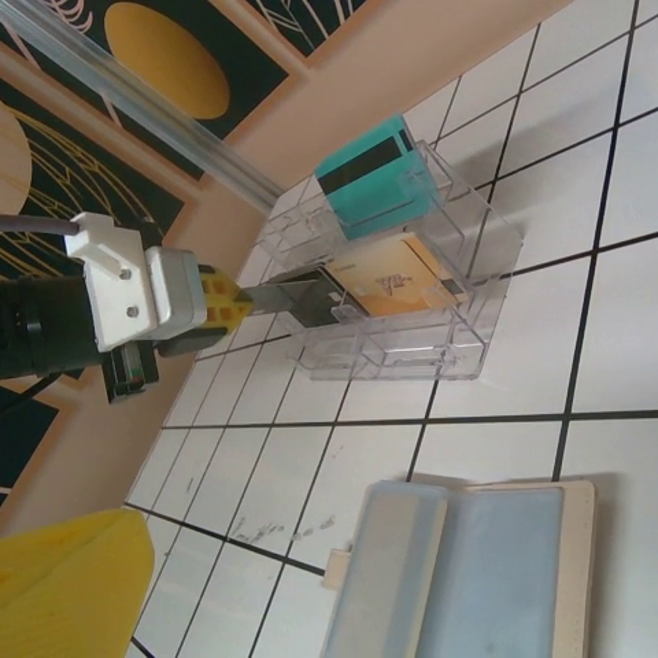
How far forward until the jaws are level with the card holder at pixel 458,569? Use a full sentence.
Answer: The gripper's remaining advance to be level with the card holder at pixel 458,569 is 0.107 meters.
